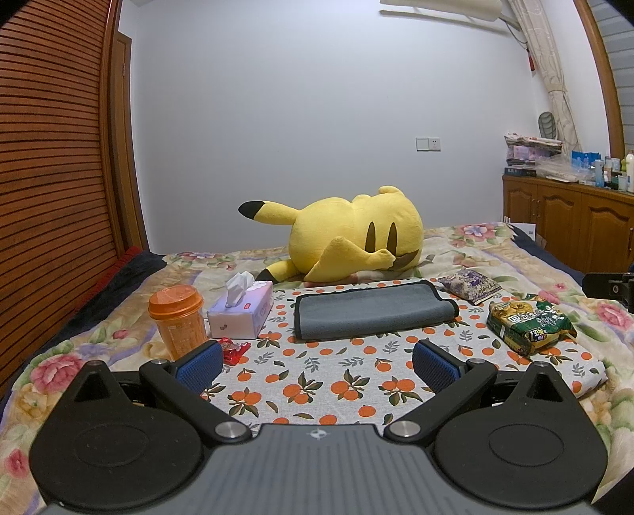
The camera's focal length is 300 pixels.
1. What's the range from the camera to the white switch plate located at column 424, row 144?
That's 1.70 meters.
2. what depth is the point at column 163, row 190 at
The camera is 1.75 meters from the point at column 163, row 190.
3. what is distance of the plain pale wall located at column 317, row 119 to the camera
Approximately 1.65 meters.
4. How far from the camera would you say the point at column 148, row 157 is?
Depth: 1.67 meters.
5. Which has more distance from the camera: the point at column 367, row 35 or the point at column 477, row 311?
The point at column 367, row 35 is further.
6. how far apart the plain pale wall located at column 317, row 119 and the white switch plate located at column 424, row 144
Just about 0.71 meters.
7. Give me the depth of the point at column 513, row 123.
Approximately 1.61 meters.
